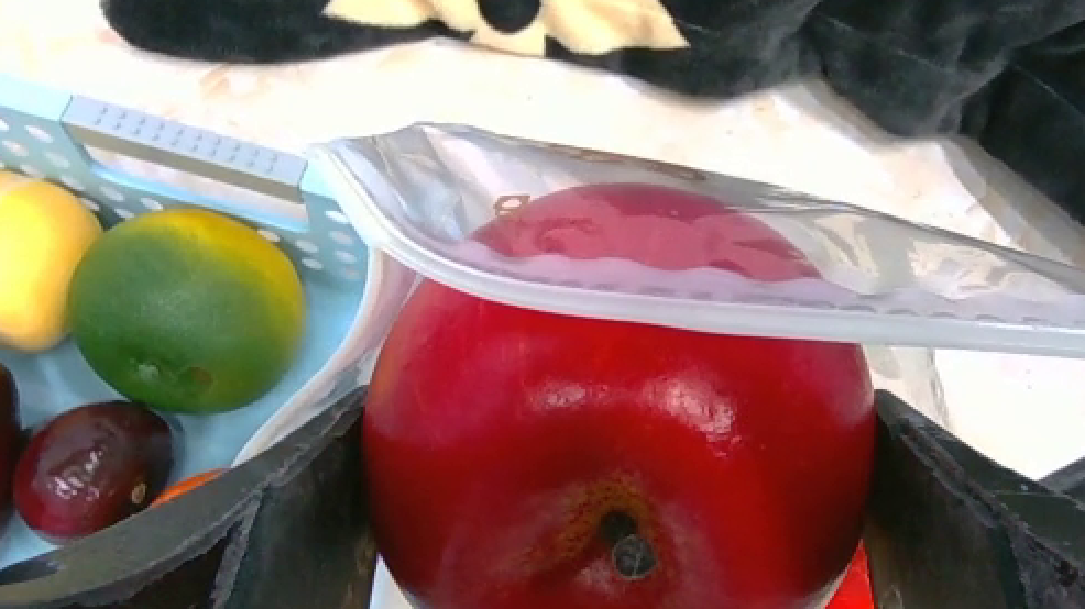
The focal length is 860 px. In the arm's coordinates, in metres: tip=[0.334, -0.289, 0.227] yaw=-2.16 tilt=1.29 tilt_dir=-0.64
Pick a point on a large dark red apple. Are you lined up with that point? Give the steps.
Large dark red apple: pixel (617, 508)
Spot straight below the gripper: (626, 412)
Error right in the picture ~ -0.007 m
Error up in the picture ~ -0.023 m
Picture right, in the arm's axes = (cos(yaw), sin(yaw)) = (cos(-2.16), sin(-2.16)) = (-0.556, -0.831)
Picture up, in the arm's axes = (-sin(yaw), cos(yaw)) = (0.831, -0.556)
Move = error right * picture right + error up * picture up = -0.007 * (-0.556, -0.831) + (-0.023) * (0.831, -0.556) = (-0.015, 0.019) m
New position = tip + move = (0.334, -0.289) + (-0.015, 0.019) = (0.319, -0.270) m
Distance to move = sqrt((-0.015)**2 + 0.019**2) = 0.024 m
Lined up (within 0.02 m)? 0.024 >= 0.02, so no
